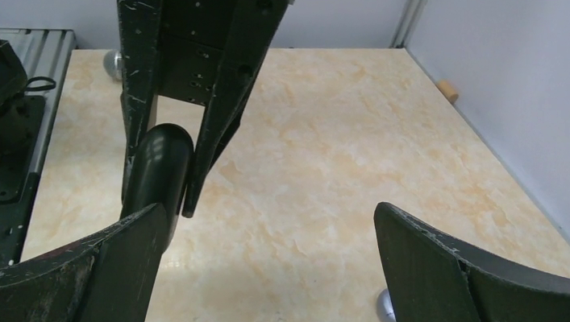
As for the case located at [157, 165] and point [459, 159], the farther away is point [459, 159].
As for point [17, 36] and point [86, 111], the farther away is point [17, 36].
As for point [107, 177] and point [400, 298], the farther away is point [107, 177].
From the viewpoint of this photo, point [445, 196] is 52.7 centimetres away.
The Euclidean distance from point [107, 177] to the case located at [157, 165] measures 35.4 centimetres.
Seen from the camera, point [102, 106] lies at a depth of 54.3 centimetres.
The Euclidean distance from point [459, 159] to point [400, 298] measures 53.6 centimetres.
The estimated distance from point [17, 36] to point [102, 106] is 26.1 centimetres.
